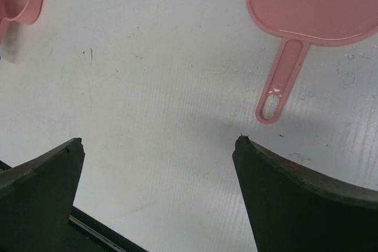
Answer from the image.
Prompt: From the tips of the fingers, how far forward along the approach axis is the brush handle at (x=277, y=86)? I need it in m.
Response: 0.089 m

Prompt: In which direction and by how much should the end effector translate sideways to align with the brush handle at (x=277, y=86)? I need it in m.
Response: 0.110 m right

